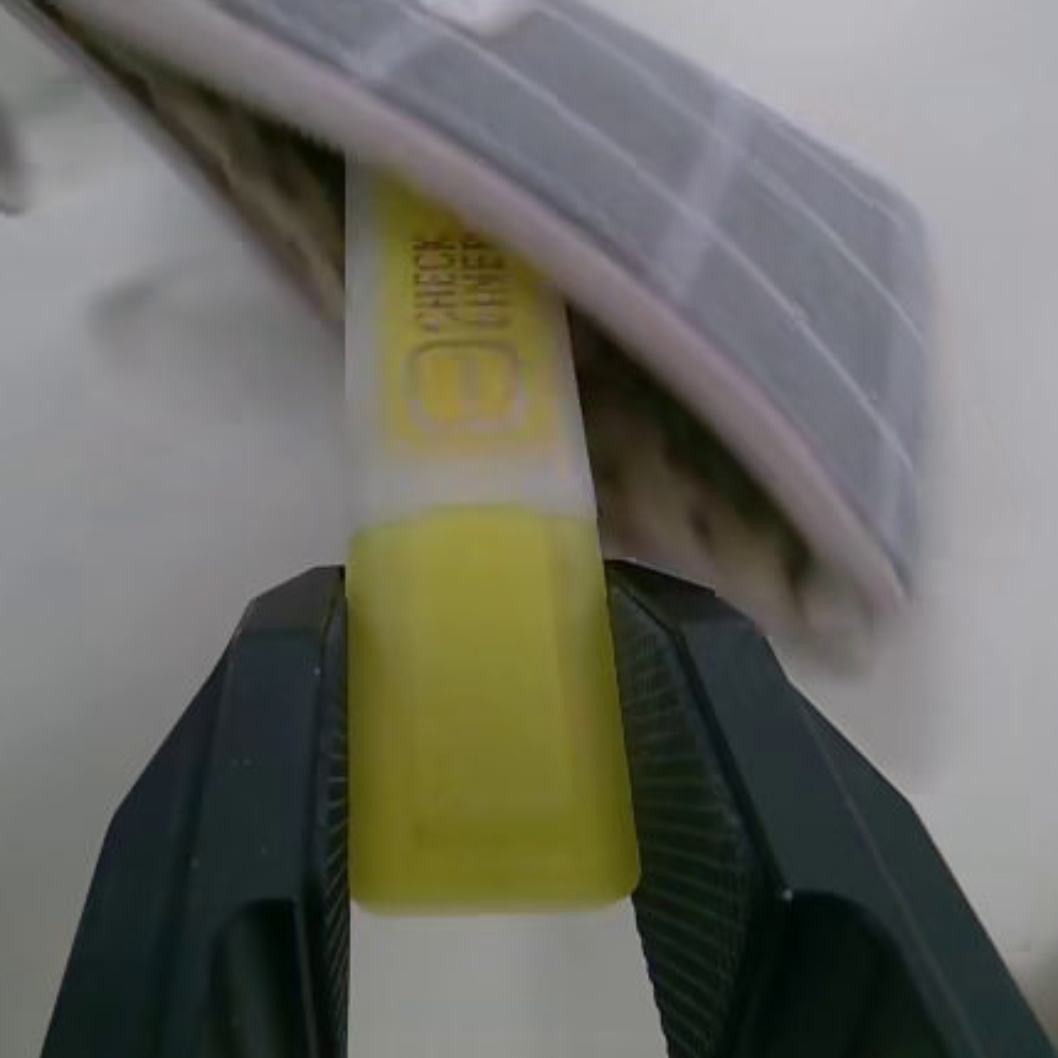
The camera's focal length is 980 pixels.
- What's the minimum gripper opening that fits around the yellow highlighter at 474,593? In millimetres, please.
= 23
